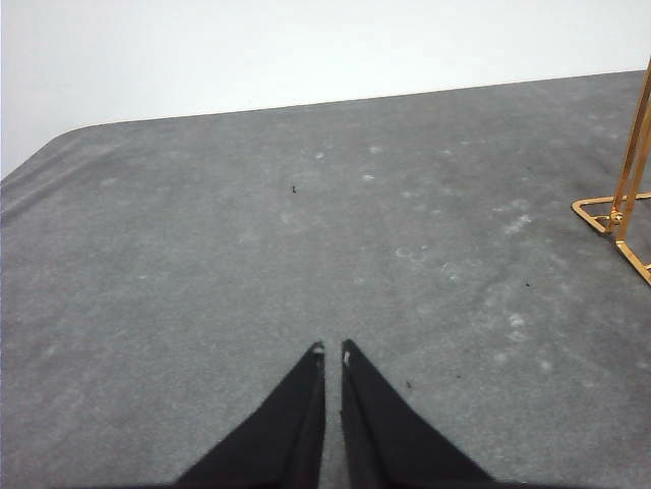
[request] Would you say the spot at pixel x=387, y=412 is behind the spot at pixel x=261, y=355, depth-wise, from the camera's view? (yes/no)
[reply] No.
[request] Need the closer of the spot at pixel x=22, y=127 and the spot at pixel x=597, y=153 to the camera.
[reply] That's the spot at pixel x=597, y=153.
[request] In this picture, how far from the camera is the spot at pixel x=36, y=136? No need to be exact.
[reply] It's 28 in away.
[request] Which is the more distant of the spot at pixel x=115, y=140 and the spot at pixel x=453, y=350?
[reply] It would be the spot at pixel x=115, y=140.
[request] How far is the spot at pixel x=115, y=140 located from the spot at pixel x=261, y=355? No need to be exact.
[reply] ~19 in
